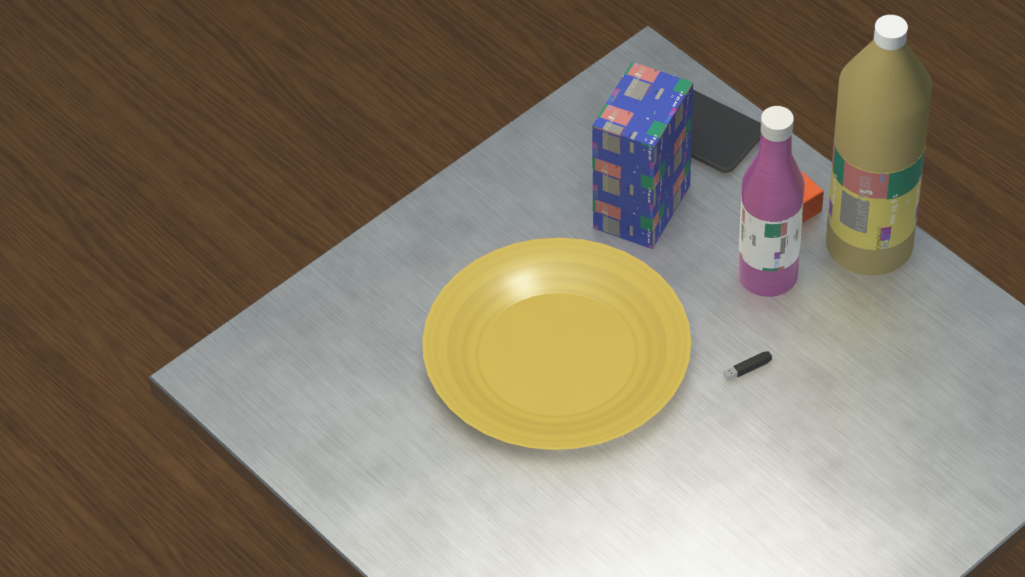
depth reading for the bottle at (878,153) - 2.92 m.
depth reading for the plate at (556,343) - 3.01 m.
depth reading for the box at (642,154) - 2.98 m.
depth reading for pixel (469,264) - 3.05 m.
